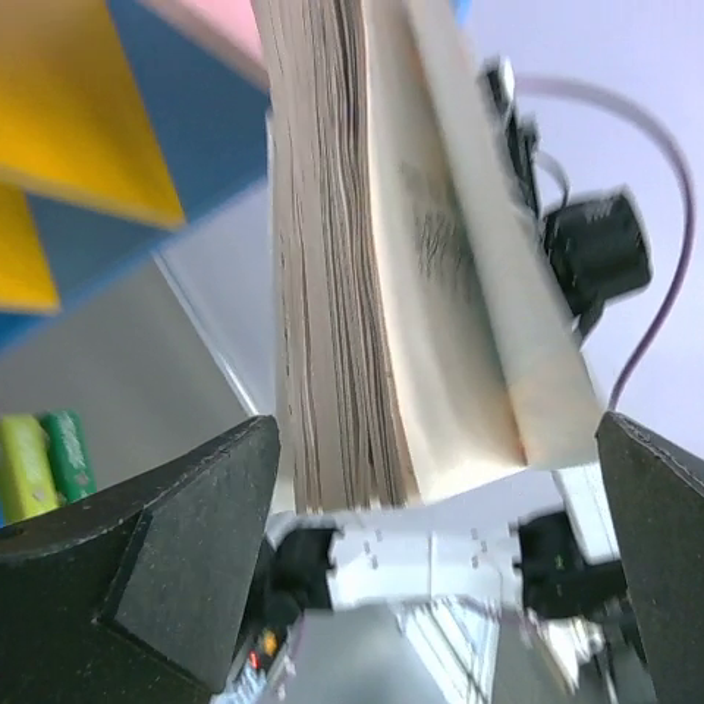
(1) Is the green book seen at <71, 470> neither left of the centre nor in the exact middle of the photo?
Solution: No.
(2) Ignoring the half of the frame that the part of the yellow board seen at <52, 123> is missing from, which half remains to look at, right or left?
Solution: Left.
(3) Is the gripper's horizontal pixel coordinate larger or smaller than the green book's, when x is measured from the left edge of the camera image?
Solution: Larger.
